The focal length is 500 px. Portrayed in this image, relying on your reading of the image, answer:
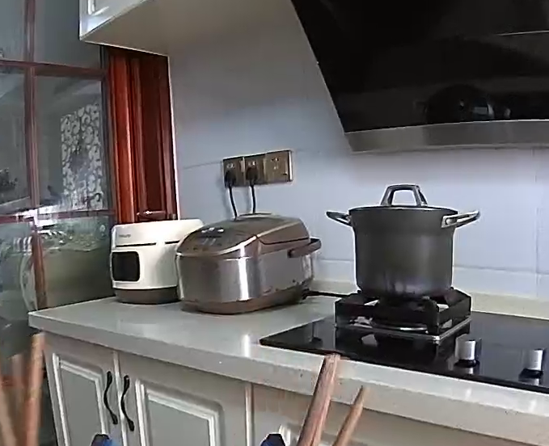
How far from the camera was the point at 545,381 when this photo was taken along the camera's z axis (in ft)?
1.89

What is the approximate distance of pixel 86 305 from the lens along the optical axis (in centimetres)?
133.1

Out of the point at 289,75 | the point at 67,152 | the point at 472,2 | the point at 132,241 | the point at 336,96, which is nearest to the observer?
the point at 472,2

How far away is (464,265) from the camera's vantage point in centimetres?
113.1

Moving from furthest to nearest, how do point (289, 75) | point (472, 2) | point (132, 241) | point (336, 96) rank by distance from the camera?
1. point (289, 75)
2. point (132, 241)
3. point (336, 96)
4. point (472, 2)

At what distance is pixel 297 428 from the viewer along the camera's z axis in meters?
0.73

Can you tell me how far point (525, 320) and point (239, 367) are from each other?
1.967 feet

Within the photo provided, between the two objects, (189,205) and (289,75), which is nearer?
(289,75)

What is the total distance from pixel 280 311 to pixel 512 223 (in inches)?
22.86

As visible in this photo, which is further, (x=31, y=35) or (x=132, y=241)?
(x=31, y=35)

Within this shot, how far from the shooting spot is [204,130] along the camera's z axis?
5.390ft

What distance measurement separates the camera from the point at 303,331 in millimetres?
902

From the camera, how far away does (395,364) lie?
68.9cm

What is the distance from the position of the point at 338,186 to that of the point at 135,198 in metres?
0.74

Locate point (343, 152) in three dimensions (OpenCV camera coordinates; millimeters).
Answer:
(186, -192, 1328)

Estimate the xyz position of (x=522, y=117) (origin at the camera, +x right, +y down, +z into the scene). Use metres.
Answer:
(0.515, -0.238, 0.933)

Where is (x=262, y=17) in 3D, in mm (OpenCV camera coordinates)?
(-14, -621, 1417)

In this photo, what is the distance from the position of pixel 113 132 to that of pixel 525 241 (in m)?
1.33

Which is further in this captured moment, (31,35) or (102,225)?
(102,225)

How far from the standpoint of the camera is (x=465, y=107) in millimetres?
994

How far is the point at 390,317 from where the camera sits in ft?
2.85

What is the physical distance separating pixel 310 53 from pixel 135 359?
948mm

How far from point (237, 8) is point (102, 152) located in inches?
27.74
